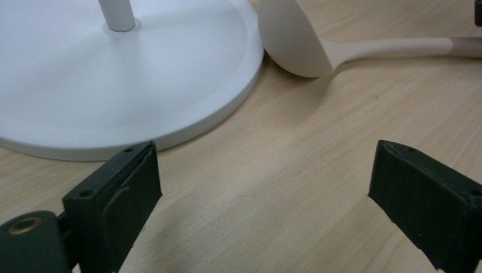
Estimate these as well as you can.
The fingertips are 1.1 inches off the tabletop.
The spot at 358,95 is 0.0 inches above the tabletop.
